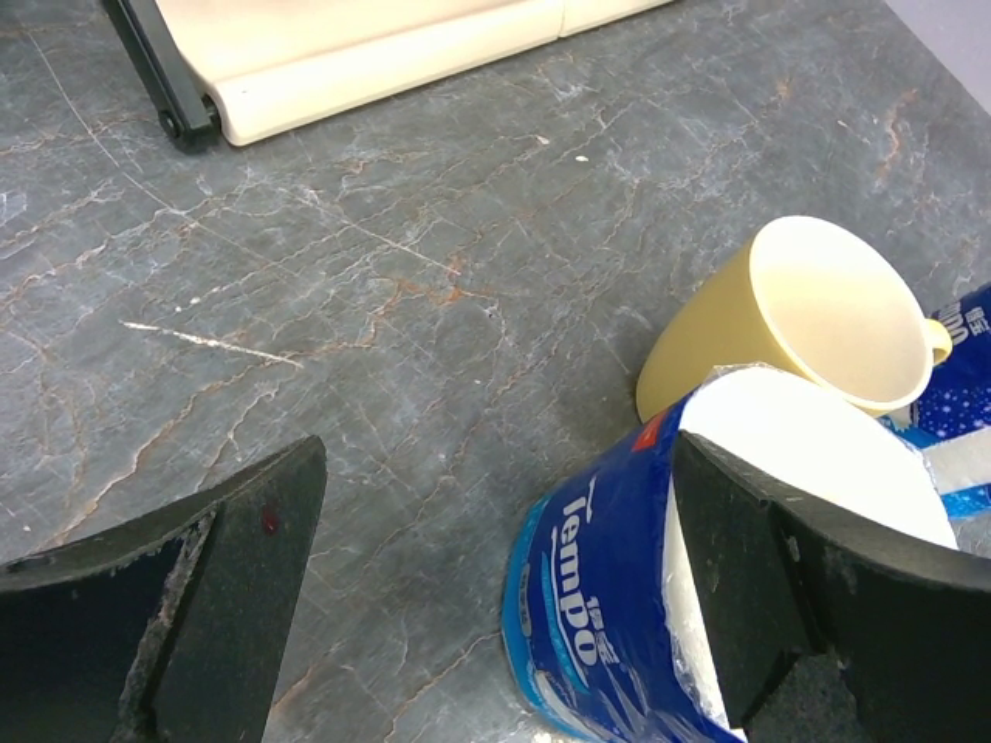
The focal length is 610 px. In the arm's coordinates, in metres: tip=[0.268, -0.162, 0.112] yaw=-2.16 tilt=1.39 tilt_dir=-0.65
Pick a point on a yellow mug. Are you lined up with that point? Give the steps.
Yellow mug: pixel (810, 302)
Where the gripper would land if lowered straight down: (422, 543)
Offset right in the picture ≈ 0.150 m
Offset up in the picture ≈ 0.097 m
Picture right, in the arm's axes = (cos(yaw), sin(yaw)) = (cos(-2.16), sin(-2.16)) = (-0.556, -0.831)
Picture up, in the arm's axes = (-sin(yaw), cos(yaw)) = (0.831, -0.556)
Move = offset right × picture right + offset up × picture up = 0.150 × (-0.556, -0.831) + 0.097 × (0.831, -0.556) = (-0.003, -0.179) m
New position = tip + move = (0.268, -0.162) + (-0.003, -0.179) = (0.265, -0.341) m
Length of the move = √((-0.003)² + (-0.179)²) = 0.179 m
Lined up (within 0.02 m)? 0.179 ≥ 0.02, so no
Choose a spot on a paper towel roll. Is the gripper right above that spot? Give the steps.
Paper towel roll: pixel (768, 417)
Where the gripper would land if lowered straight down: (422, 543)
Offset right in the picture ≈ 0.078 m
Offset up in the picture ≈ 0.016 m
Picture right, in the arm's axes = (cos(yaw), sin(yaw)) = (cos(-2.16), sin(-2.16)) = (-0.556, -0.831)
Picture up, in the arm's axes = (-sin(yaw), cos(yaw)) = (0.831, -0.556)
Move = offset right × picture right + offset up × picture up = 0.078 × (-0.556, -0.831) + 0.016 × (0.831, -0.556) = (-0.030, -0.074) m
New position = tip + move = (0.268, -0.162) + (-0.030, -0.074) = (0.238, -0.236) m
Length of the move = √((-0.030)² + (-0.074)²) = 0.080 m
Lined up (within 0.02 m)? 0.080 ≥ 0.02, so no
